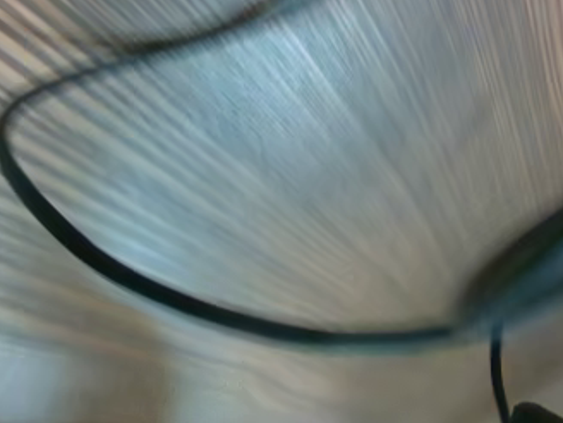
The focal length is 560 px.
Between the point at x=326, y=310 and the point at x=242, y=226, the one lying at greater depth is the point at x=326, y=310.
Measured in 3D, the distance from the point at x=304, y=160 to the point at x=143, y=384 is 0.18 m.
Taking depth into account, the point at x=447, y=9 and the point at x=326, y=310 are 0.20 m apart.
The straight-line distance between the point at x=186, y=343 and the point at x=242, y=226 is 0.10 m.
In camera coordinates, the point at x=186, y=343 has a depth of 0.32 m.
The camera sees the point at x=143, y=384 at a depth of 0.33 m.
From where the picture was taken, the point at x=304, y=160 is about 0.25 m away.
